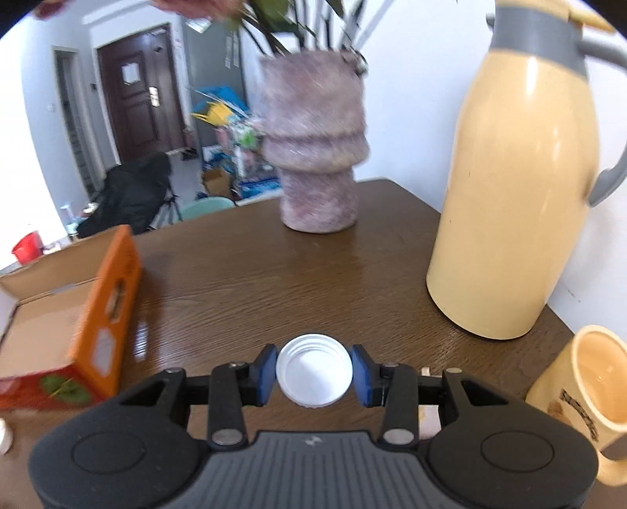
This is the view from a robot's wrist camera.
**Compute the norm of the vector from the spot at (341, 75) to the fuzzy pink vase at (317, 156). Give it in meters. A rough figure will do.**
I get 0.10 meters.

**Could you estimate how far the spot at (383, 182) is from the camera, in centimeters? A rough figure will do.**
It's about 53 centimeters away.

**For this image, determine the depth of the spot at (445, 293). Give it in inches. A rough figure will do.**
That's 10 inches.

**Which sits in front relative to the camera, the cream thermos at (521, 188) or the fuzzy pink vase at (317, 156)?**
That's the cream thermos.

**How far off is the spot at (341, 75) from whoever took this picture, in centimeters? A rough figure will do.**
Roughly 25 centimeters.

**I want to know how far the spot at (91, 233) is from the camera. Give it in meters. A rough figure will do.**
Somewhere near 1.16 meters.

